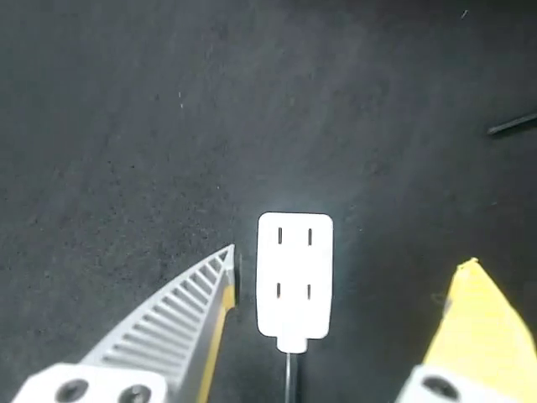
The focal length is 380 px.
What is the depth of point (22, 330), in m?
0.17
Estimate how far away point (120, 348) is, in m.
0.08
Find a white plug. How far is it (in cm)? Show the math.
Position in the image: (294, 287)
Opposite edges: (291, 353), (296, 213)
Size in pixels = √((296 - 291)² + (353 - 213)²) = 140 px
Actual size ≈ 5.2 cm
Depth = focal length × actual size / size in pixels = 380 × 5.2 / 140 = 14.1 cm
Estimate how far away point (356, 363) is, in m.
0.16
